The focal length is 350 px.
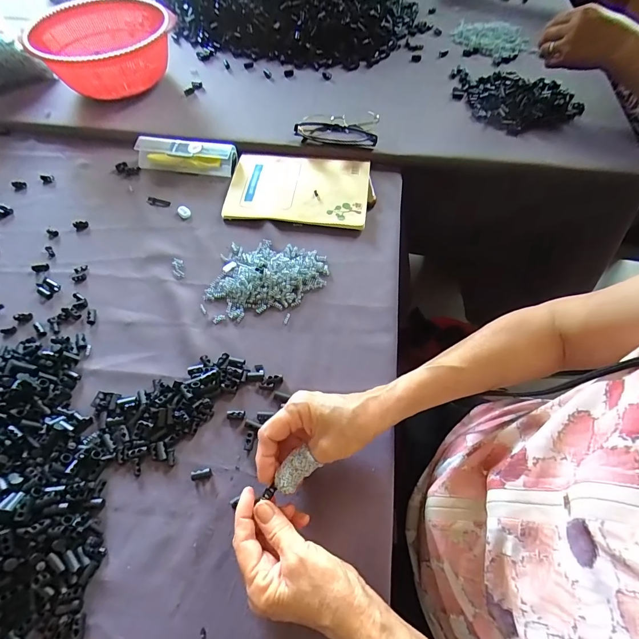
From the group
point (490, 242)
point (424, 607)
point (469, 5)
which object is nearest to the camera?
point (424, 607)

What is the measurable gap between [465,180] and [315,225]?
0.266m

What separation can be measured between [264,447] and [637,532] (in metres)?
0.243

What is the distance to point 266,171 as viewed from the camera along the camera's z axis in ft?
1.806

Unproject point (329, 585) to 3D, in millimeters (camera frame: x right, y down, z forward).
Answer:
(7, 188, 248)

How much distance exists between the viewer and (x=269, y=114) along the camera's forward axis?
71.8 centimetres

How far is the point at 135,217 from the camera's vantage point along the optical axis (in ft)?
1.724

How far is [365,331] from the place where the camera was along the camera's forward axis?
42.7 centimetres

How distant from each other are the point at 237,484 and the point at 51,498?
0.164m

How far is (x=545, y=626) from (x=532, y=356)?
211 millimetres

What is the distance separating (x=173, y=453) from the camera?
1.167 feet

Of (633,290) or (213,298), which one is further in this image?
(213,298)

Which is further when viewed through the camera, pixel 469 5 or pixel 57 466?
pixel 469 5

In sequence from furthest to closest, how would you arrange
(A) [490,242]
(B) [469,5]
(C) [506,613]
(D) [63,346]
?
(B) [469,5] > (A) [490,242] > (D) [63,346] > (C) [506,613]

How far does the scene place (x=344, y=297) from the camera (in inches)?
17.64

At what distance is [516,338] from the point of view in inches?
13.54

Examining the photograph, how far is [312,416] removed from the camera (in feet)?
0.963

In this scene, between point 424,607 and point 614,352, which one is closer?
point 614,352

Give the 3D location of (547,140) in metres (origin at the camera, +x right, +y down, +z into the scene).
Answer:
(0.383, -0.302, 0.591)

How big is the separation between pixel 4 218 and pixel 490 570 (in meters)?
0.746

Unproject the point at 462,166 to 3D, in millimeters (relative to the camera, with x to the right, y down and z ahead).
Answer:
(225, -239, 551)

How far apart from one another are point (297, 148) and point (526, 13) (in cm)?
69.9

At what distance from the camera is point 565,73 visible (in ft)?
1.986
